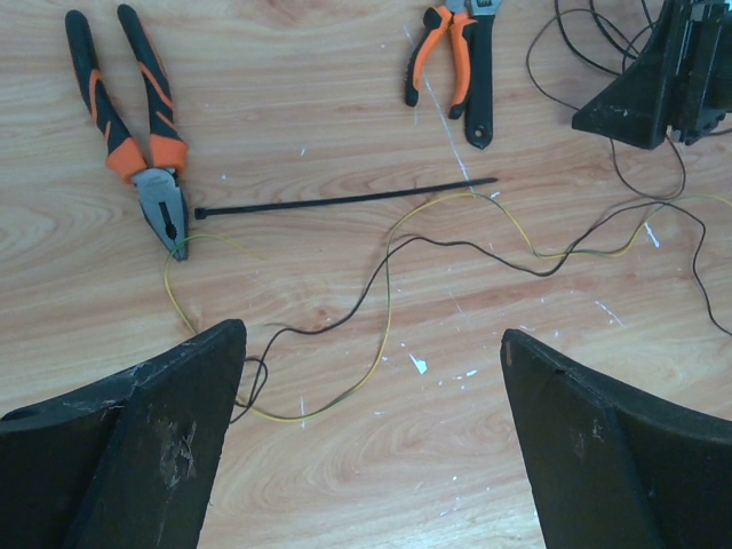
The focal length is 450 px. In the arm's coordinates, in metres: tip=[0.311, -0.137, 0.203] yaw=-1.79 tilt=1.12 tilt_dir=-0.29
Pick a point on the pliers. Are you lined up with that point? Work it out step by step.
Pliers: at (161, 197)
Spot straight below the gripper: (331, 363)
Error right in the picture ≈ -0.127 m
Error up in the picture ≈ 0.109 m
Picture right, in the arm's axes = (cos(yaw), sin(yaw)) = (cos(-1.79), sin(-1.79)) = (-0.217, -0.976)
Picture up, in the arm's axes = (-sin(yaw), cos(yaw)) = (0.976, -0.217)
Move = error right × picture right + error up × picture up = -0.127 × (-0.217, -0.976) + 0.109 × (0.976, -0.217) = (0.134, 0.100) m
New position = tip + move = (0.311, -0.137) + (0.134, 0.100) = (0.445, -0.037) m
Distance to move = √(0.134² + 0.100²) = 0.167 m
Lined up (within 0.02 m)? 0.167 ≥ 0.02, so no
